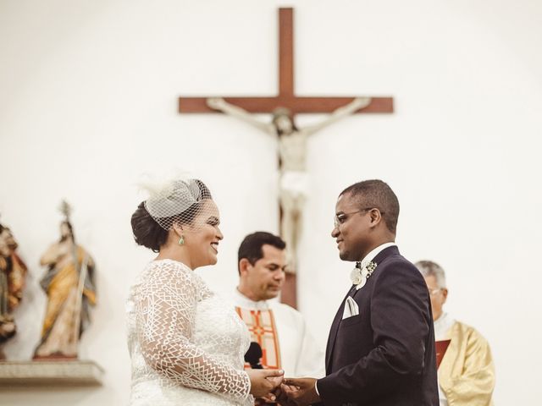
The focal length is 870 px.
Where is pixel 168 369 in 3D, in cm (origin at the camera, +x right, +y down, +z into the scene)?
(-36, 58, 304)

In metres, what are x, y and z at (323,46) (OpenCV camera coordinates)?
(0.47, -1.41, 7.82)

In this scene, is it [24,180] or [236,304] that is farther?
[24,180]

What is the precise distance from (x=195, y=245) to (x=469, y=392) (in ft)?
8.01

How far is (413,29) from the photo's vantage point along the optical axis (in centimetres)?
782

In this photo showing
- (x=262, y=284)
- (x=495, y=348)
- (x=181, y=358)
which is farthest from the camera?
(x=495, y=348)

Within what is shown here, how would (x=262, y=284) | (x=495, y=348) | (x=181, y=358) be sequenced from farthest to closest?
(x=495, y=348), (x=262, y=284), (x=181, y=358)

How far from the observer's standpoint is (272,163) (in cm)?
754

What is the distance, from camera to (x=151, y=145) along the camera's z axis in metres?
7.54

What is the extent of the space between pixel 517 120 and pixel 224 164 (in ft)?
8.44

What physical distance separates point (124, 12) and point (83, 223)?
2021mm

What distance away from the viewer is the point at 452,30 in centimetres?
781

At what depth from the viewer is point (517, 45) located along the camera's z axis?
777cm

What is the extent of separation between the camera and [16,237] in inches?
287

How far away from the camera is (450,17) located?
784 centimetres

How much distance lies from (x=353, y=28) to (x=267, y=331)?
351 cm

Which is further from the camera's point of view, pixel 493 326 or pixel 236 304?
pixel 493 326

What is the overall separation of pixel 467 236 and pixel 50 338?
3467mm

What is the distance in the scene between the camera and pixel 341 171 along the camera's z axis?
7.50 meters

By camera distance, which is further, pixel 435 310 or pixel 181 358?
pixel 435 310

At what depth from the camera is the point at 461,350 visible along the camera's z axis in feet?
17.6

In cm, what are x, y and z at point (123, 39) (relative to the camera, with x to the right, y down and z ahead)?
(-133, -148, 786)

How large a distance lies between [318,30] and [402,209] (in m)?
1.83
